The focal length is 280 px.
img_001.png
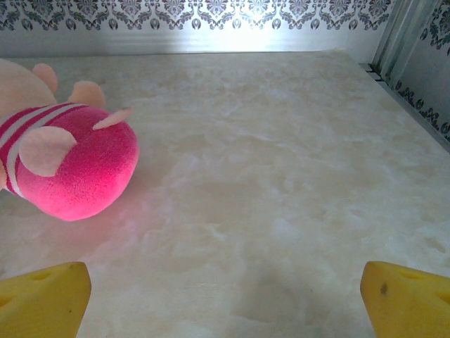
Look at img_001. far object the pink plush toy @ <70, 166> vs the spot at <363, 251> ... the spot at <363, 251>
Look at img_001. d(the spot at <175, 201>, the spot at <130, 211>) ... 3.5 cm
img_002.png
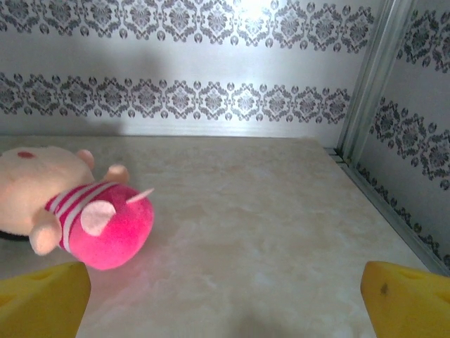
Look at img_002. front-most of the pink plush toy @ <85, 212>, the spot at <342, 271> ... the pink plush toy @ <85, 212>
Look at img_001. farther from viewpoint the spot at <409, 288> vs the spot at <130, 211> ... the spot at <130, 211>
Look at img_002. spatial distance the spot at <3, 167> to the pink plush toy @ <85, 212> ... 9.5 cm
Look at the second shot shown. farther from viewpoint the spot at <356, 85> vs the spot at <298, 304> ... the spot at <356, 85>
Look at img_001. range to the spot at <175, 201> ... 22.1 cm
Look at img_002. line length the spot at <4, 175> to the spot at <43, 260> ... 9.2 cm
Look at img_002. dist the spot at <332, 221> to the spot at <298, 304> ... 13.6 cm
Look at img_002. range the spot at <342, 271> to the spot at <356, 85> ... 36.8 cm
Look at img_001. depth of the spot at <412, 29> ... 39.9 cm
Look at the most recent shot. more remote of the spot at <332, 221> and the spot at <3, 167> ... the spot at <332, 221>
